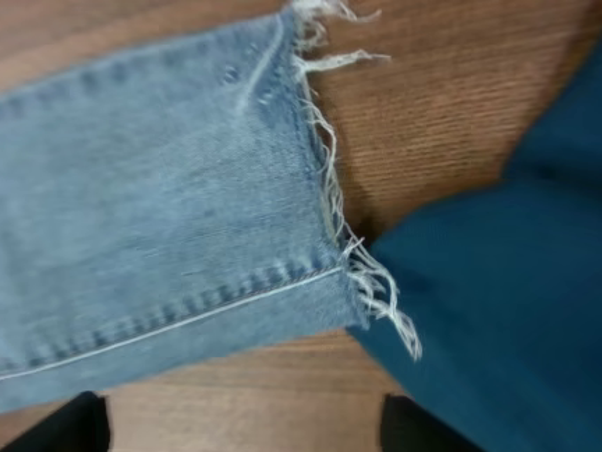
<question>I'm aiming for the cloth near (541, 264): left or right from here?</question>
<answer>right</answer>
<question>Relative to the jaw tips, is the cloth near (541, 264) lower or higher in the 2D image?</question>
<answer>higher</answer>
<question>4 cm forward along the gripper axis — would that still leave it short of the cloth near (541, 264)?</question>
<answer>yes</answer>
